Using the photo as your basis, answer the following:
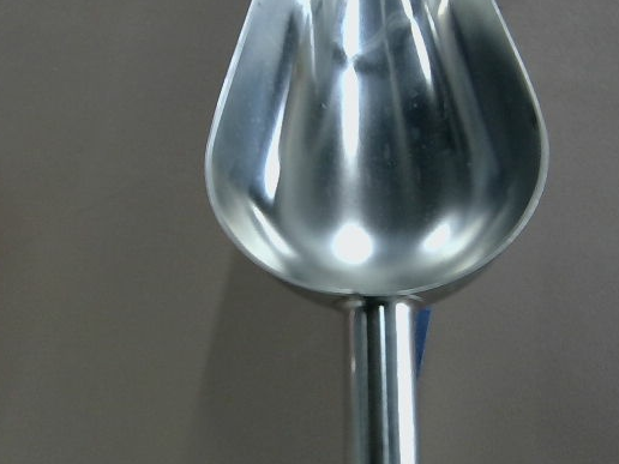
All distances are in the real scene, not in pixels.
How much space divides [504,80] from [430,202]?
5.1cm

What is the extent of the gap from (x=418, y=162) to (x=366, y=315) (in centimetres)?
7.9

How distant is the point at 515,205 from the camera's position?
0.558 feet

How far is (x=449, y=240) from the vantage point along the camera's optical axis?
179 millimetres

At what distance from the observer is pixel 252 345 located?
27.3cm

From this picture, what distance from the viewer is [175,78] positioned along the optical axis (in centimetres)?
32.1

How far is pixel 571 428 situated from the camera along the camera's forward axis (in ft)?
0.783

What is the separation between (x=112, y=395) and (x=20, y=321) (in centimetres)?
6.6

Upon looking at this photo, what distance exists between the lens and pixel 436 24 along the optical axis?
21.2 cm

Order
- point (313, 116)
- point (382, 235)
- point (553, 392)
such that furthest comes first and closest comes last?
1. point (553, 392)
2. point (313, 116)
3. point (382, 235)

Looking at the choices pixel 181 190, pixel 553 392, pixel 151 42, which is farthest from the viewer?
pixel 151 42

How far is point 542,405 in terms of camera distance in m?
0.243

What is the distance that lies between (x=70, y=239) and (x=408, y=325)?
0.749 ft

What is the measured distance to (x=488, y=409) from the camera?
0.246 meters

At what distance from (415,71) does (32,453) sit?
253 millimetres

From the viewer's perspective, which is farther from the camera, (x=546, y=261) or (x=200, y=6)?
(x=200, y=6)

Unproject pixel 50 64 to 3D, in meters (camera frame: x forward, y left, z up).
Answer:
(0.339, 0.156, 0.101)

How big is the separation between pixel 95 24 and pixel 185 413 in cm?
23.6

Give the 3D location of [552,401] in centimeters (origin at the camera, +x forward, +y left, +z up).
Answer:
(24.3, -10.8, -7.5)

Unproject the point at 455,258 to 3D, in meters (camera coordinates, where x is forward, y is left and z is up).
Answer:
(0.175, -0.046, -0.008)

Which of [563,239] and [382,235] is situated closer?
[382,235]

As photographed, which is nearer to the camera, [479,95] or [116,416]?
[479,95]

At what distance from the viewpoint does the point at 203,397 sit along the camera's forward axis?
0.886 feet
